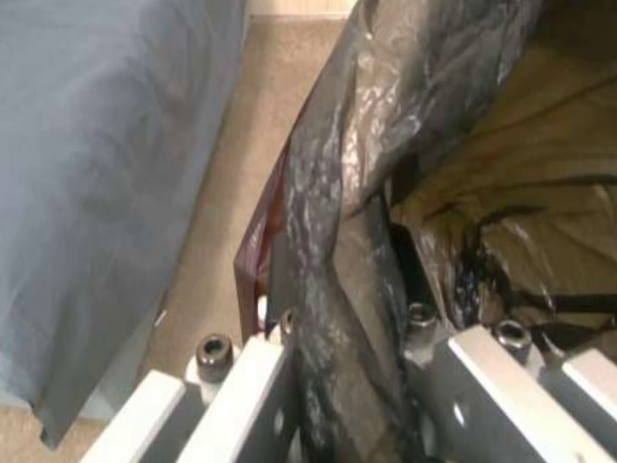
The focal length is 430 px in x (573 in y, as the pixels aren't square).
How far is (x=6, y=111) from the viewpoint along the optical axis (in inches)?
15.48

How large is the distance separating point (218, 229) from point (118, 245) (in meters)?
0.32

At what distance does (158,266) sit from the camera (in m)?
0.49

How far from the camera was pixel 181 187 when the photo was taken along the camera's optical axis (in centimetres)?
54.6

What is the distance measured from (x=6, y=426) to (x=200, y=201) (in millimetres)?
376

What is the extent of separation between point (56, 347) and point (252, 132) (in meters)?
0.56

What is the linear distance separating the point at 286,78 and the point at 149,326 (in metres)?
0.53

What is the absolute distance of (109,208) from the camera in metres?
0.40

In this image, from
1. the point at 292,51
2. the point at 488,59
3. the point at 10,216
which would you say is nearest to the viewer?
the point at 488,59

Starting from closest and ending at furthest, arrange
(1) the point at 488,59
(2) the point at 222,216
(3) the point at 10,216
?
1. (1) the point at 488,59
2. (3) the point at 10,216
3. (2) the point at 222,216

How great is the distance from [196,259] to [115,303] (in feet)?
0.93

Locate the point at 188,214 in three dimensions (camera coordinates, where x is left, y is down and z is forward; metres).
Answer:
(0.160, -0.017, 0.566)

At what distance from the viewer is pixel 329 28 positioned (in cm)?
104.2

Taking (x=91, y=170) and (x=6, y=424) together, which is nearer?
(x=91, y=170)

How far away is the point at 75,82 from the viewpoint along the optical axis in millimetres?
412

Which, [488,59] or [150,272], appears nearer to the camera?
[488,59]

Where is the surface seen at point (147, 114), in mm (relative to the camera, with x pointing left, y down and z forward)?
(177, -96, 459)

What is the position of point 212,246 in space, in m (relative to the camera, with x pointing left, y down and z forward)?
(0.161, 0.018, 0.710)

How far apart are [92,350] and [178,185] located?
0.19m

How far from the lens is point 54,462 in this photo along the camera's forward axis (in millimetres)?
541

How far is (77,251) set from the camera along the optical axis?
0.36 m

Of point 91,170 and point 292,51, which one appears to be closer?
point 91,170

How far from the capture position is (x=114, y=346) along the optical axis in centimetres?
43.1
